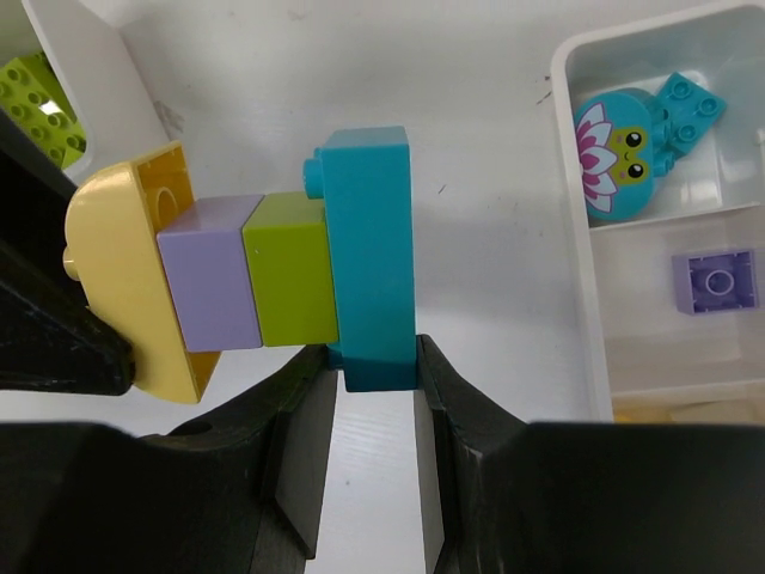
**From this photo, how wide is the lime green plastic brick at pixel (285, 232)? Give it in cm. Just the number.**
1.9

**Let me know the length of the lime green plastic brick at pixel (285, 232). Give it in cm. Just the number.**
4.0

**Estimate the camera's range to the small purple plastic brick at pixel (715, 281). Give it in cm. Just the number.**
24.4

